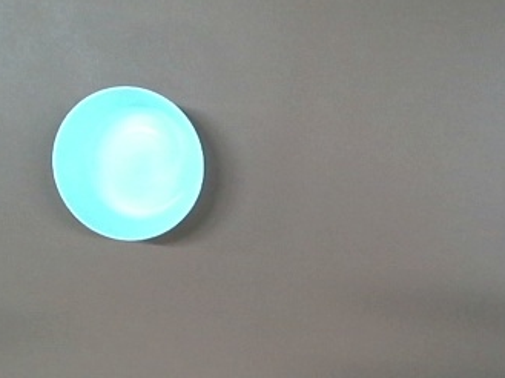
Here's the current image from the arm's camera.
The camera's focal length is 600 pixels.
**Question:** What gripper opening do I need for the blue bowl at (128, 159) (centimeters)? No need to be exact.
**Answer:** 12cm

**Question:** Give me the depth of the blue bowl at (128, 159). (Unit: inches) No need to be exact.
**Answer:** 20in

